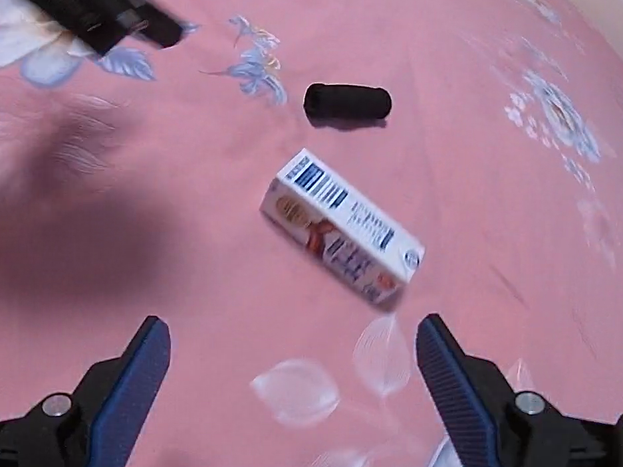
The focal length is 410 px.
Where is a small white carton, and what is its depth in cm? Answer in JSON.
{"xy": [308, 200], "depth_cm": 28.0}
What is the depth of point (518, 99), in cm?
56.1
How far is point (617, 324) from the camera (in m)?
0.405
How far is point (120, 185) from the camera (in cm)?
28.0
